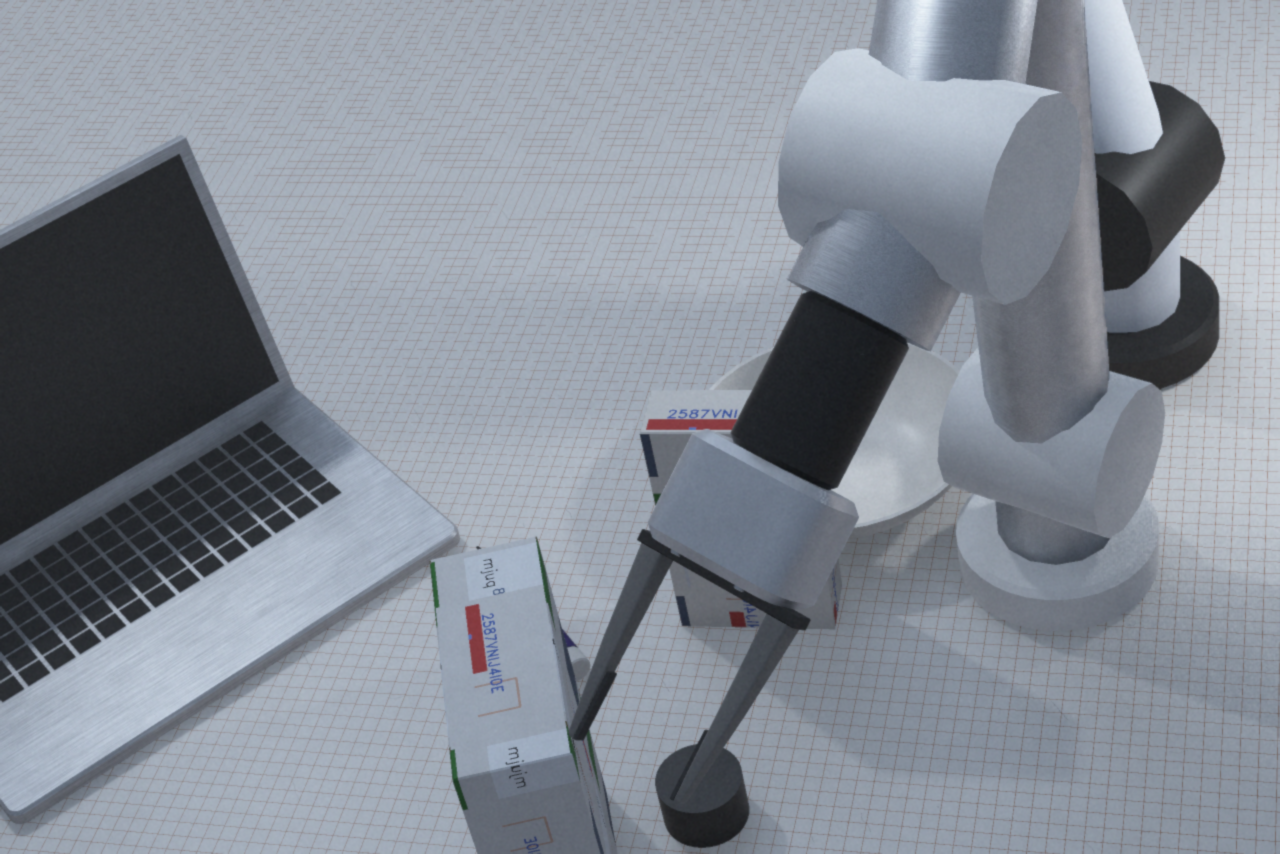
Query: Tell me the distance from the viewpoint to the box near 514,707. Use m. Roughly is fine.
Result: 1.1
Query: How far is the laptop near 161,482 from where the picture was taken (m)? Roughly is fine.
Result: 1.5
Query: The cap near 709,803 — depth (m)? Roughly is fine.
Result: 1.2
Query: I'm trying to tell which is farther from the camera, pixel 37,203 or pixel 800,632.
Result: pixel 37,203
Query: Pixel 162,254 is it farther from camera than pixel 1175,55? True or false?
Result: False
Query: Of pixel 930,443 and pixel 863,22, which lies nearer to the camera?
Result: pixel 930,443
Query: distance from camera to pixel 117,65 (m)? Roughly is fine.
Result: 2.0
